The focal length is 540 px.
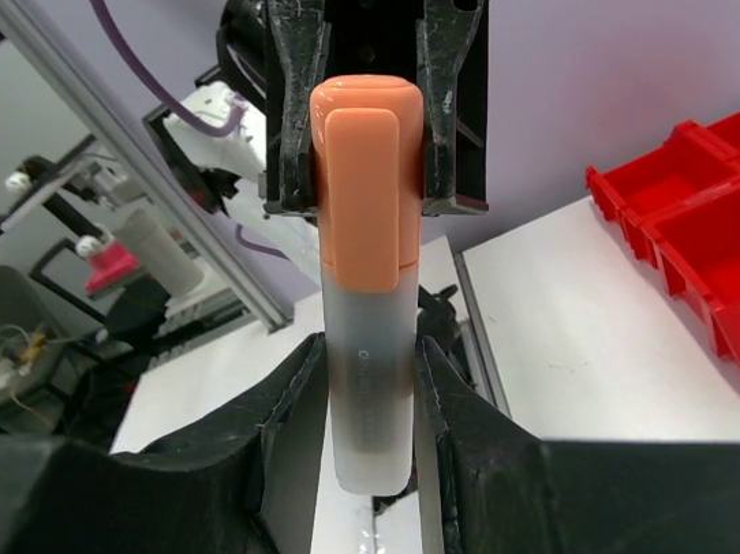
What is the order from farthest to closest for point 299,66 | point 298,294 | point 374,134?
point 298,294, point 299,66, point 374,134

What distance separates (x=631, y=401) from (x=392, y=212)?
457mm

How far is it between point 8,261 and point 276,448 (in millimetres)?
2787

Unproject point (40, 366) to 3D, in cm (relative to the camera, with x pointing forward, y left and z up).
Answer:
(235.8, 142.7, -38.8)

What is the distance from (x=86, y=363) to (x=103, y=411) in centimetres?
30.6

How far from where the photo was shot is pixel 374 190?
0.368 ft

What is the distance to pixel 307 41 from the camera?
149 millimetres

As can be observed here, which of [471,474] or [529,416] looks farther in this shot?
[529,416]

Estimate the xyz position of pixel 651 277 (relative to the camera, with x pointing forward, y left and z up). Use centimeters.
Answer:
(57.4, -31.0, -0.1)

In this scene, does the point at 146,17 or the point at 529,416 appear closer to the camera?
the point at 529,416

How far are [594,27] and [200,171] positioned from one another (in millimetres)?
503

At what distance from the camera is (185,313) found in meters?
1.079

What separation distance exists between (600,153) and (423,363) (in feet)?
2.377

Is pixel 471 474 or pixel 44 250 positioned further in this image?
pixel 44 250

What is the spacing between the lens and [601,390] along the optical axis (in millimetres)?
507

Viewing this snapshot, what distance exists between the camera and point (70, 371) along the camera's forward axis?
2.773 metres

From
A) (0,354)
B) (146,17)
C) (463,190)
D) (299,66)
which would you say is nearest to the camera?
(299,66)

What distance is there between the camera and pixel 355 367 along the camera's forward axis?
5.38 inches

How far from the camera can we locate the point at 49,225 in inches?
89.97

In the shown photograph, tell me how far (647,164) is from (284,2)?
0.633 metres

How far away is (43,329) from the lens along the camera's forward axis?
2.467m

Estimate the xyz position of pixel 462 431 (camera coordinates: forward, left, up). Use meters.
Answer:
(0.080, -0.014, -0.023)

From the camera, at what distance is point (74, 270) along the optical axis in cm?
185.4
